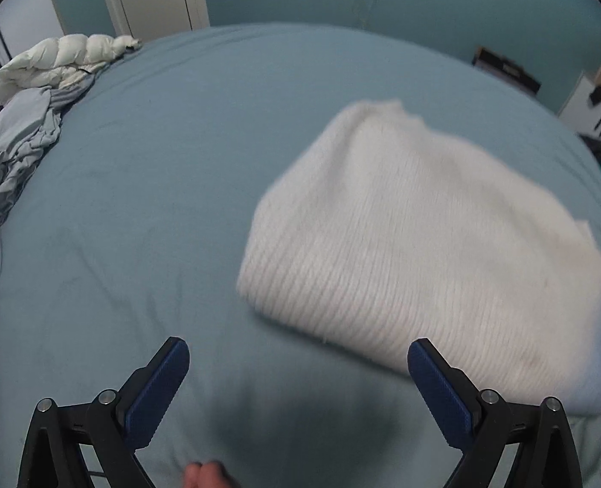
**How far is the spot at pixel (465,97) from me, looking through this camera?
A. 372.7cm
B. 186.9cm
C. 47.0cm
D. 93.7cm**
C. 47.0cm

**Check: the spot at pixel (206,297) nearer than 50cm to camera?
A. No
B. Yes**
B. Yes

**From the camera, how far is the spot at pixel (100,237)?
A. 16.3cm
B. 29.0cm
C. 9.2cm**
B. 29.0cm

